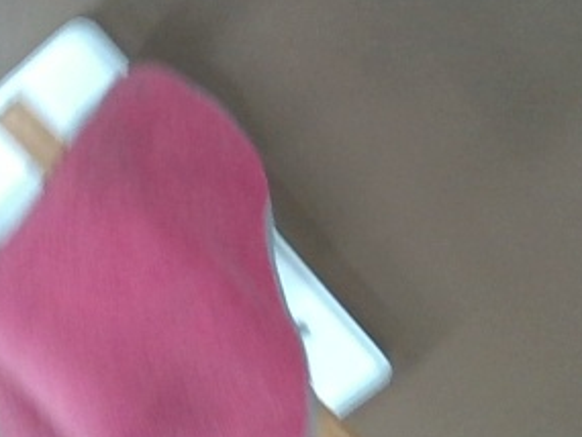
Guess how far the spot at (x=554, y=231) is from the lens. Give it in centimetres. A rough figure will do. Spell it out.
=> forty-two centimetres
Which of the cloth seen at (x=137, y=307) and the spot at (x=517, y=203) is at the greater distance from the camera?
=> the spot at (x=517, y=203)
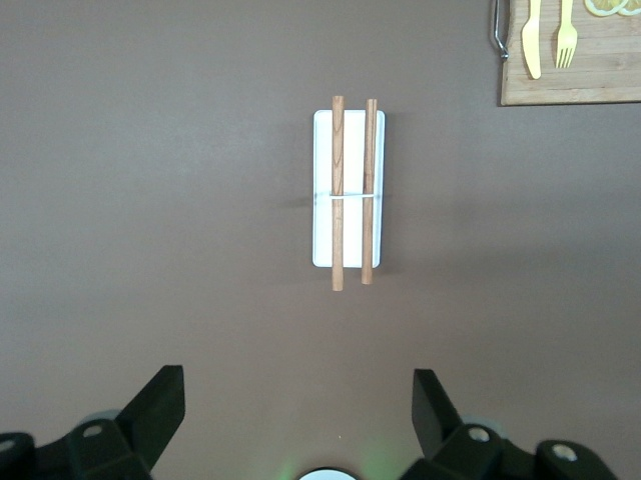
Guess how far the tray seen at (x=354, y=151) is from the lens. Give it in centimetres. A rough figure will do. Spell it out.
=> fifty-four centimetres
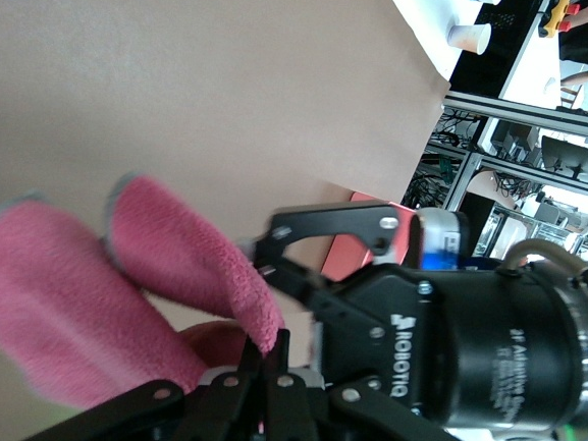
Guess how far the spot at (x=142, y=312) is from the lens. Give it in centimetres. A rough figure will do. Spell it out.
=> seventeen centimetres
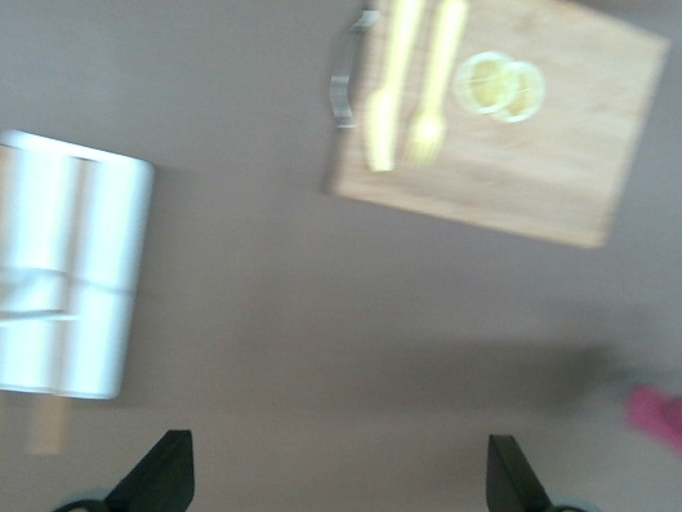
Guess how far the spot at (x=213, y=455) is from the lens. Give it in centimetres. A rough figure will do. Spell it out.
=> fifty-five centimetres
